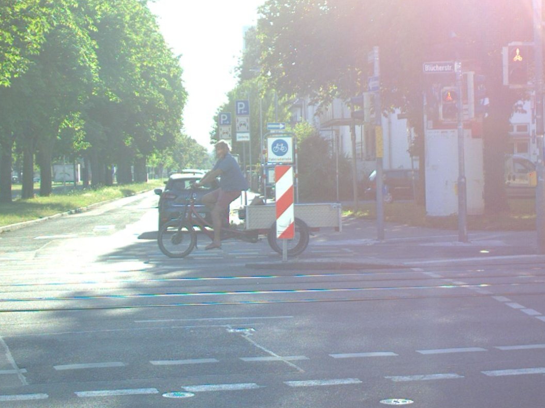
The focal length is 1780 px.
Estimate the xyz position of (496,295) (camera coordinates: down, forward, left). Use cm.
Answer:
(95, 1852, -234)

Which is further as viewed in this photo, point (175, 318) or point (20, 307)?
point (20, 307)

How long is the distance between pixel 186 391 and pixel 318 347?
258 cm

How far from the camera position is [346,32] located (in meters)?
45.2

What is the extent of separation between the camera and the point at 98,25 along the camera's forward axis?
77566mm

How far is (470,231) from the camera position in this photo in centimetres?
3575

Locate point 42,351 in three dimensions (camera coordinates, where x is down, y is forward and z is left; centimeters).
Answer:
(118, 1419, 184)

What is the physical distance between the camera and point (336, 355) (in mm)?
13730

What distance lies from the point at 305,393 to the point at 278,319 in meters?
4.59

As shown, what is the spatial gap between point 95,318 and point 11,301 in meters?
2.53

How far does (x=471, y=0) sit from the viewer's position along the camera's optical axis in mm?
37691

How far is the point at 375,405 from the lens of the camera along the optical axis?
36.6ft

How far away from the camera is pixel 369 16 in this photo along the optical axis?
4558 cm

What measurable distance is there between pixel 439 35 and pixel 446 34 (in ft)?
0.71

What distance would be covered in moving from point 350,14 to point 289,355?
32273 millimetres

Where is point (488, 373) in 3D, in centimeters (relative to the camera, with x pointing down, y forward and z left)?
(119, 1247, -152)

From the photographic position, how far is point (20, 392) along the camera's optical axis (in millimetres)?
11908

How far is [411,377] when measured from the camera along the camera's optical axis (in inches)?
485

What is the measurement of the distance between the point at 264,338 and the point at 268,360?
149 cm
